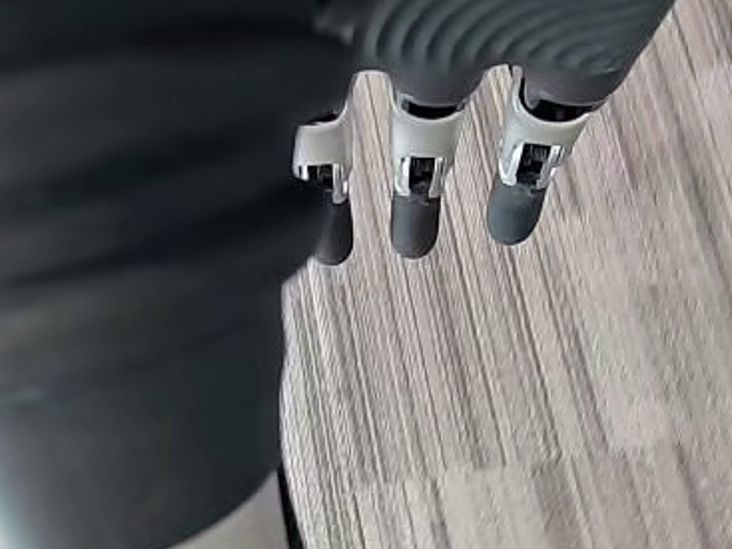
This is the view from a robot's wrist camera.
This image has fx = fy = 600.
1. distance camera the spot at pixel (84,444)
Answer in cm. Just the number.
5.2
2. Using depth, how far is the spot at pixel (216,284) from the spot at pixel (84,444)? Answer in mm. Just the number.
18
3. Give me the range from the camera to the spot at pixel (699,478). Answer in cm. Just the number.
54.7
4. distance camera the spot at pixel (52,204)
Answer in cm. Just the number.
4.7
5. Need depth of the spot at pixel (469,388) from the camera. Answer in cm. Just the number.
64.4
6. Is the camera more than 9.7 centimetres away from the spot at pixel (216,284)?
no
